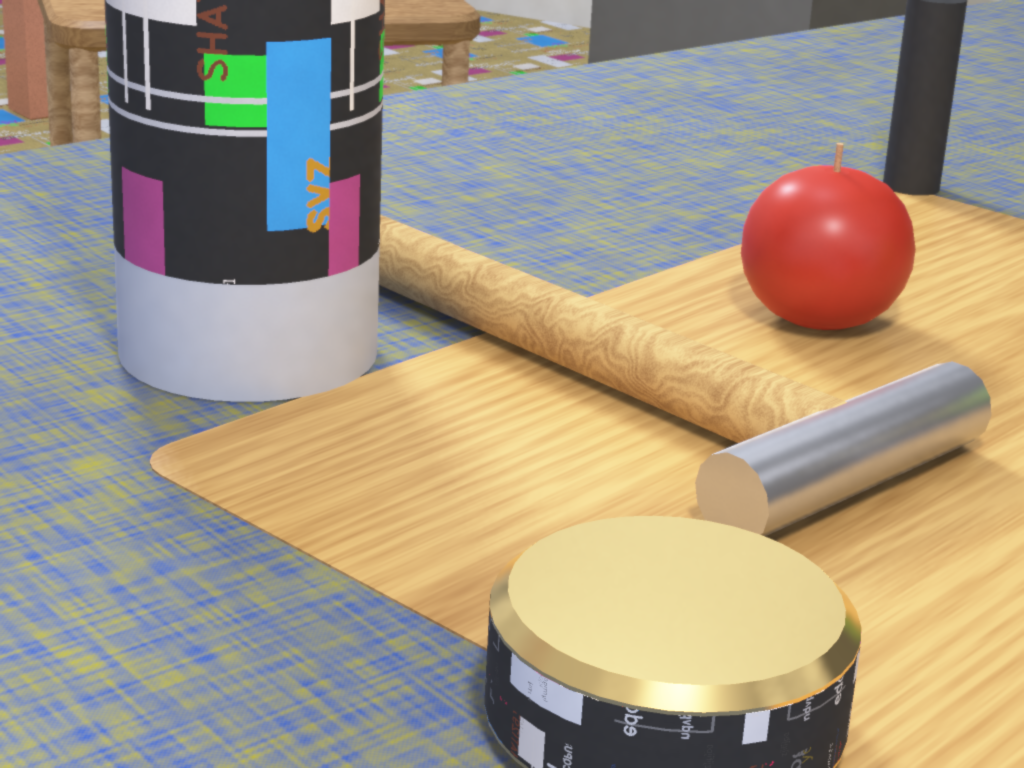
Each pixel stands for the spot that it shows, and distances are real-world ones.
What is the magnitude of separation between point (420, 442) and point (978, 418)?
0.570 feet

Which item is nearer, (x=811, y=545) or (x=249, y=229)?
(x=811, y=545)

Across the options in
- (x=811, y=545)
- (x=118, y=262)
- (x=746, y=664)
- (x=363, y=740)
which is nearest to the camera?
(x=746, y=664)

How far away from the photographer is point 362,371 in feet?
2.022

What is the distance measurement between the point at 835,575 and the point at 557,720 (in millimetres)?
137

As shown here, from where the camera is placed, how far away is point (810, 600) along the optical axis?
0.420 metres

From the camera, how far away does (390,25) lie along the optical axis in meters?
1.863

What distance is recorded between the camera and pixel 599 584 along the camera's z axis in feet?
1.383

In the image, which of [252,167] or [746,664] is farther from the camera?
[252,167]

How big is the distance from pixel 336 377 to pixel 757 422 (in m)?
0.141

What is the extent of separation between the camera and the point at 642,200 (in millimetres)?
816

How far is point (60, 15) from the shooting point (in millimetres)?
1796

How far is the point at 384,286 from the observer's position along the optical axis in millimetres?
685

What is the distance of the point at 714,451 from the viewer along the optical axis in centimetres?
57.4

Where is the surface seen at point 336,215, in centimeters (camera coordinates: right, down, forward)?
(-5.6, -5.3, 58.1)

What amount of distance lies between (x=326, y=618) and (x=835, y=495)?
155 millimetres

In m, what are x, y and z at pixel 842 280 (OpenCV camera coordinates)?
(0.116, -0.036, 0.645)
